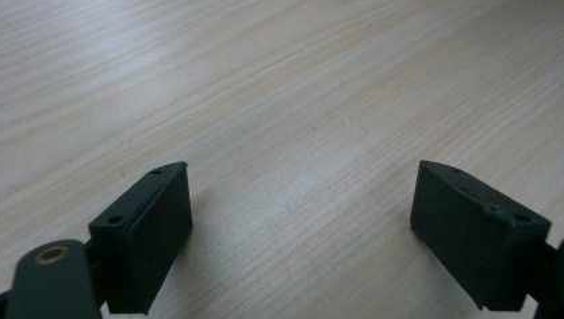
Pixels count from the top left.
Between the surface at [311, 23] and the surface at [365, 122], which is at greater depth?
The surface at [311, 23].
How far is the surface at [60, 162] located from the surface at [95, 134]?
Around 0.6 inches.
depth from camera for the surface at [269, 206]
Around 4.2 inches.
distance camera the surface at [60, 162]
Around 4.4 inches.
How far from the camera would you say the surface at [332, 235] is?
Around 4.0 inches.
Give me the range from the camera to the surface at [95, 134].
Around 4.7 inches.
